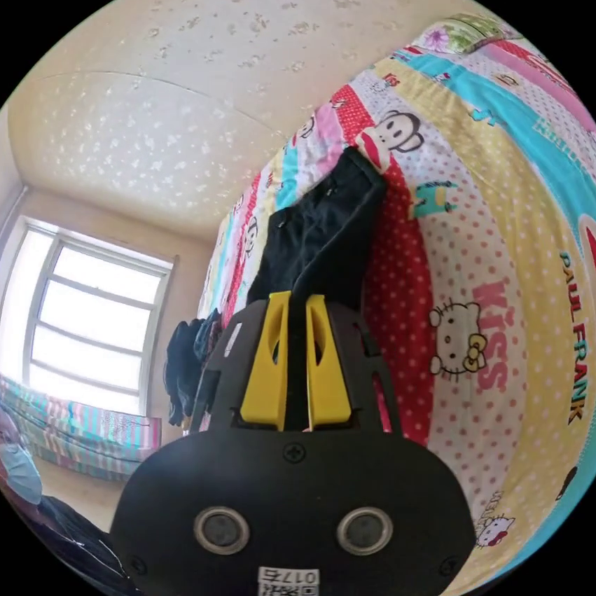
**How much farther than the surface at x=452, y=289 is the surface at x=241, y=211 from the camera? I need it in inches. Digits only.**
36.0

**What distance is the surface at x=272, y=248 from the camera at? I need it in inches. Digits only.**
22.2

**Judging by depth only, is the surface at x=192, y=298 nearer to the viewer than the surface at x=451, y=275?**
nope

**Pick the farther one: the surface at x=218, y=185 or the surface at x=424, y=421.**
surface at x=218, y=185

**In the actual world, the surface at x=451, y=275 is how far from the surface at x=452, y=289? I need it in inches. Digits only.**
0.7

**What's the 3D distance the surface at x=218, y=185 to the surface at x=424, y=421? I need it in inches. Digits only.**
60.4

**How far apart are the surface at x=241, y=211 and the surface at x=192, y=298 in real space, point to point? I need it in inches. Digits only.**
40.5

